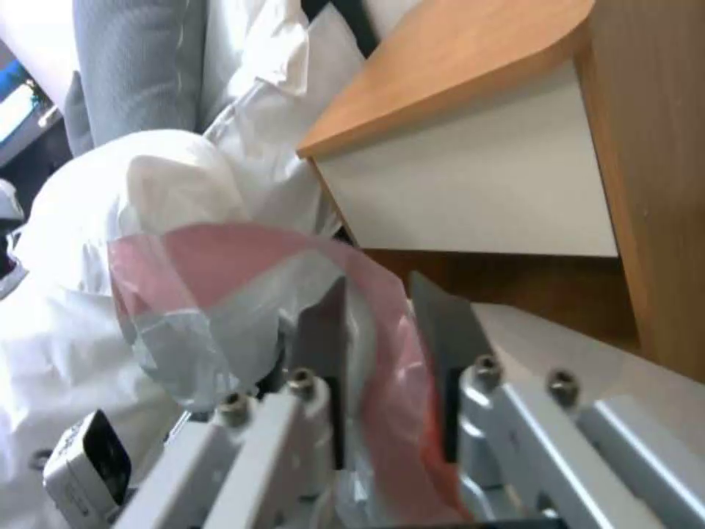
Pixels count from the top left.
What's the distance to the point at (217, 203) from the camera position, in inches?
The estimated depth of the point at (217, 203) from the camera is 16.7 inches.
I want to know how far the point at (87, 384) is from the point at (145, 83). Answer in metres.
The straight-line distance between the point at (87, 384) and the point at (145, 83) is 0.363 metres.
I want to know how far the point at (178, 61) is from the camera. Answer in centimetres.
Measured from the camera, the point at (178, 61) is 60.1 centimetres away.
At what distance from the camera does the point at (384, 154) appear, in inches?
The camera is separated from the point at (384, 154) by 16.7 inches.
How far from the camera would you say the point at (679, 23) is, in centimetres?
In this image, the depth of the point at (679, 23) is roughly 35.2 centimetres.
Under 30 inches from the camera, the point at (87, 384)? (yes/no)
Yes.
